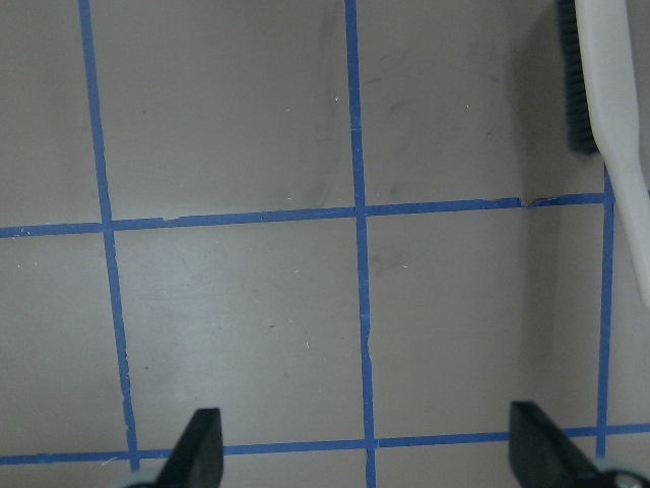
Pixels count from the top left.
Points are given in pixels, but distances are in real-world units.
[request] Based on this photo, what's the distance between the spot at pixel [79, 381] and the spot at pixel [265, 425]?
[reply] About 0.194 m
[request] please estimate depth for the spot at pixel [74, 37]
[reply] About 0.428 m
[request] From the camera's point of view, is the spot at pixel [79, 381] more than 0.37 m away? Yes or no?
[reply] Yes
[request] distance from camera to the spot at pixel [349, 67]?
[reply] About 0.431 m
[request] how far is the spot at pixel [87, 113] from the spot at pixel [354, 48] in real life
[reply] About 0.254 m
